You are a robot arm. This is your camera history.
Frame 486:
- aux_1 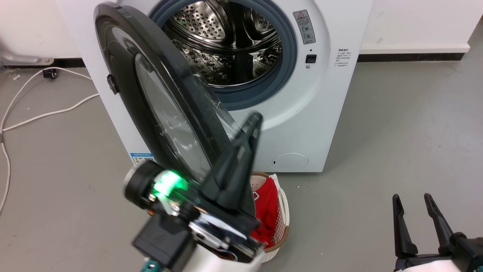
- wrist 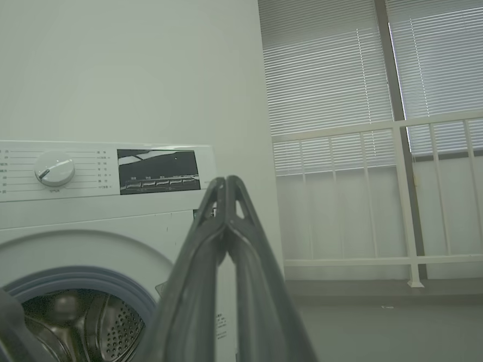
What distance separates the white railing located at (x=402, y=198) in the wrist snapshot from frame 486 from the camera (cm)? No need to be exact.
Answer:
184 centimeters.
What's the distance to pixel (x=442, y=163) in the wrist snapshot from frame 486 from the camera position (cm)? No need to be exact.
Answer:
178 centimeters.
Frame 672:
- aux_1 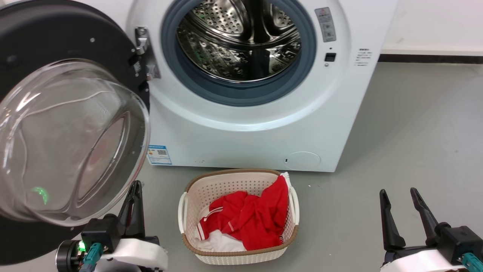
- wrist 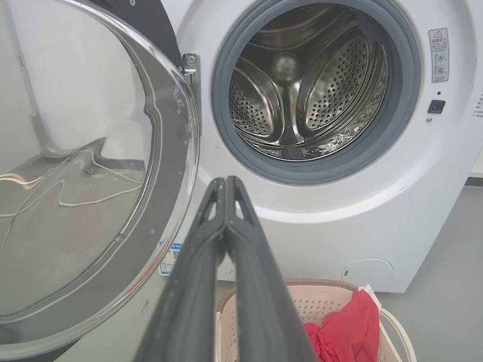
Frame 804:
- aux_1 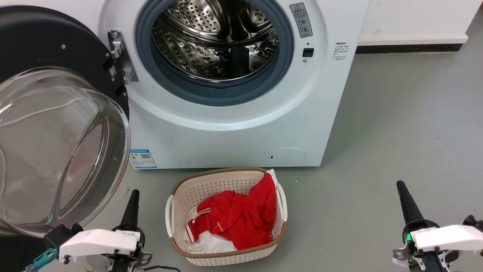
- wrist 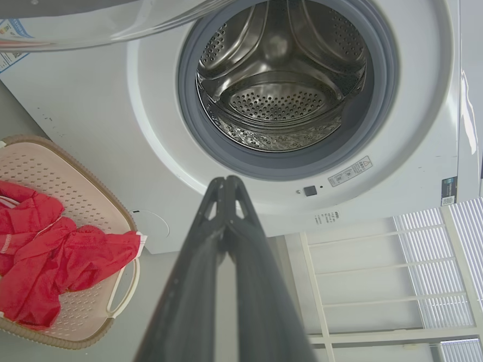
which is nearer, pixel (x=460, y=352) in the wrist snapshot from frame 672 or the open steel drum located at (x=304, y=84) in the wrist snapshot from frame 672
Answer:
Pixel (x=460, y=352) in the wrist snapshot from frame 672.
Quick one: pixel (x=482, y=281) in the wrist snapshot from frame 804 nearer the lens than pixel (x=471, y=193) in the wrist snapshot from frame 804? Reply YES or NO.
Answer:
NO.
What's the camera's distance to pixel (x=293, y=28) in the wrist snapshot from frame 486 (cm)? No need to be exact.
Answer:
200 centimeters.
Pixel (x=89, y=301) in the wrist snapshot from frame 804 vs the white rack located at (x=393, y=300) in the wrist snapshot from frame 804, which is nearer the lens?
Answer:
Pixel (x=89, y=301) in the wrist snapshot from frame 804.
